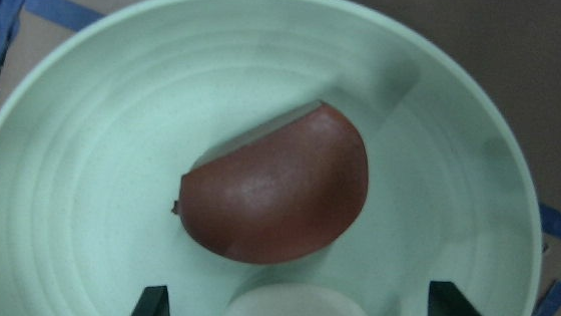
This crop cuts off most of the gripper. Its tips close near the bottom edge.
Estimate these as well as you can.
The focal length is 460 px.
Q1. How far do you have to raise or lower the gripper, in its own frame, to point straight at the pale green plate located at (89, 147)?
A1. up: 5.1 cm

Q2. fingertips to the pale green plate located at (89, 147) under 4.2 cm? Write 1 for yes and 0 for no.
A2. 0

